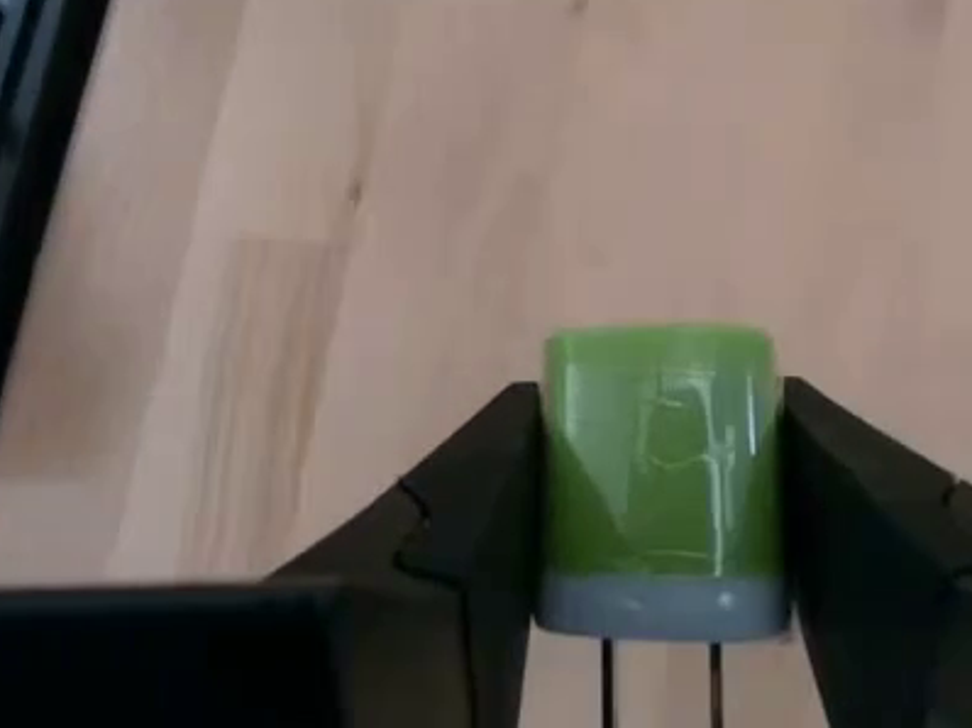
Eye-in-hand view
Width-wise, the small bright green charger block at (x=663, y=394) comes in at 25 millimeters.
